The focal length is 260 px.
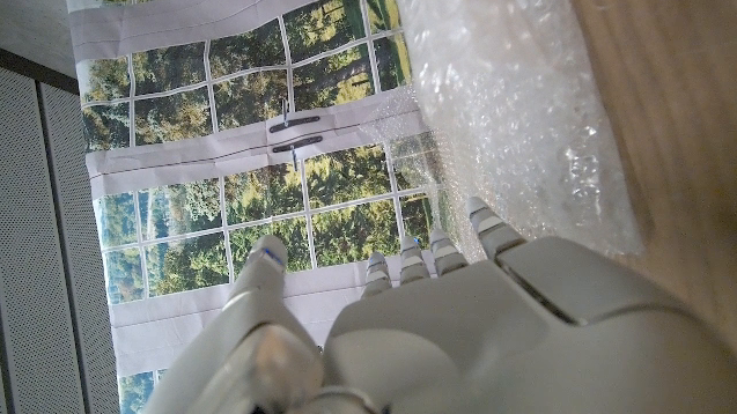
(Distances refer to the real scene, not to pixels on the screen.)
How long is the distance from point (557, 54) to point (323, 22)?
2.002 feet

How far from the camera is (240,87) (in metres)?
0.613

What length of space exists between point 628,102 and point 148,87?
33.97 inches

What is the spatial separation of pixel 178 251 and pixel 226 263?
114 millimetres

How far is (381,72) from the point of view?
57.8 cm

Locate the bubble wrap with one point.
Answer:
(520, 115)

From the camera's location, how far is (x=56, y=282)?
3.294 feet

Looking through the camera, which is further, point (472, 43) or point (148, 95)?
point (148, 95)

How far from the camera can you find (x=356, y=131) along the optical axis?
57.3 cm

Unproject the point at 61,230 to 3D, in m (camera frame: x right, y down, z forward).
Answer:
(-1.302, 0.093, 1.059)

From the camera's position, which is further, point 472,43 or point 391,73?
point 391,73

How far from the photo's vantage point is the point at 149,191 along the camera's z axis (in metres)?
0.588

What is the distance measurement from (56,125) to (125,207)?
1.061m

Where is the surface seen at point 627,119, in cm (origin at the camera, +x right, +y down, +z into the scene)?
(11.0, -3.4, 11.3)

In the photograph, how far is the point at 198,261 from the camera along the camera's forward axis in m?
0.576

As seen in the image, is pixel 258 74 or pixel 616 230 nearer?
pixel 616 230

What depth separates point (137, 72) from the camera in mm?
634

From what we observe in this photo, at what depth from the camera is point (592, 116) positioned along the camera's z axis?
119 mm
